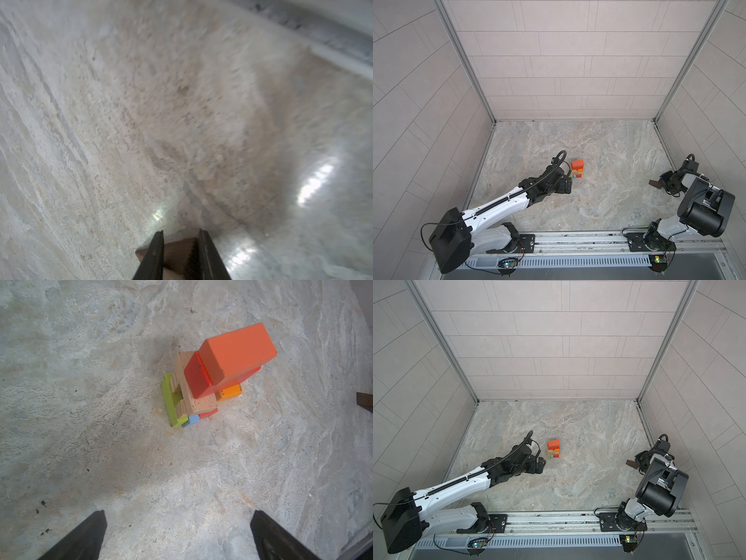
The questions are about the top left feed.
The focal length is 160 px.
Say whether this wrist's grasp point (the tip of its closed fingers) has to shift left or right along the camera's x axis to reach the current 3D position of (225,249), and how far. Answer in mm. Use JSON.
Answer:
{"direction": "right", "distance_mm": 28}

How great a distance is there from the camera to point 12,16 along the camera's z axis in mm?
120

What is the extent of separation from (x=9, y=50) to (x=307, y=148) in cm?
22.0

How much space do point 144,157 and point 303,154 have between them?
86mm

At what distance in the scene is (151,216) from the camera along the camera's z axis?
10.9 centimetres

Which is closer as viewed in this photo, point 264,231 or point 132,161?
point 264,231

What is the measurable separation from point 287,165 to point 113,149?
0.105 meters

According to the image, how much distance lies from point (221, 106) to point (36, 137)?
6.51 inches

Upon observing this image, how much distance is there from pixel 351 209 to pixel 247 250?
0.167 ft

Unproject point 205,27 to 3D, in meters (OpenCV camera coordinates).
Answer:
(0.009, -0.049, 0.077)

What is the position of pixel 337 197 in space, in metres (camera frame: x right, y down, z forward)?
(0.065, 0.023, 0.068)

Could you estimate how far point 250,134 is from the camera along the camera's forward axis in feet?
0.254

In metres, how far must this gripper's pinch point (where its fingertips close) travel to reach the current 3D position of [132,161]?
0.056

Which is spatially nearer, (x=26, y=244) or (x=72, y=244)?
(x=72, y=244)

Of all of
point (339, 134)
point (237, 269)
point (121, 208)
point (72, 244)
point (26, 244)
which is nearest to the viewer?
point (339, 134)

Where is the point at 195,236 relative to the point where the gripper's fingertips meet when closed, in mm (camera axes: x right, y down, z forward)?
(10, 1, 7)

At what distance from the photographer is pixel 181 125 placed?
89 millimetres

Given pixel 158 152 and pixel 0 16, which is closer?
pixel 158 152

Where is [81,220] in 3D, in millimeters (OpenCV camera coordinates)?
(-99, 71, 140)

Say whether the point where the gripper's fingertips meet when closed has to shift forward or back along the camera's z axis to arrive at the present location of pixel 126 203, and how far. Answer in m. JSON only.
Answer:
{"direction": "forward", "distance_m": 0.024}

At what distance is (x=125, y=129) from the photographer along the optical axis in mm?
103

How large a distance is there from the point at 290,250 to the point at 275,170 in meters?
0.040

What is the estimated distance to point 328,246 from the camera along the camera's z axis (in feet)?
0.236

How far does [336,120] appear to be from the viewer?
0.216 ft

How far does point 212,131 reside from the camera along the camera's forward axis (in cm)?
8.4

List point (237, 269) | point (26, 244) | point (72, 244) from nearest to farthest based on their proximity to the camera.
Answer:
point (237, 269), point (72, 244), point (26, 244)

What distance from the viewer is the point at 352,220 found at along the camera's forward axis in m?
0.068
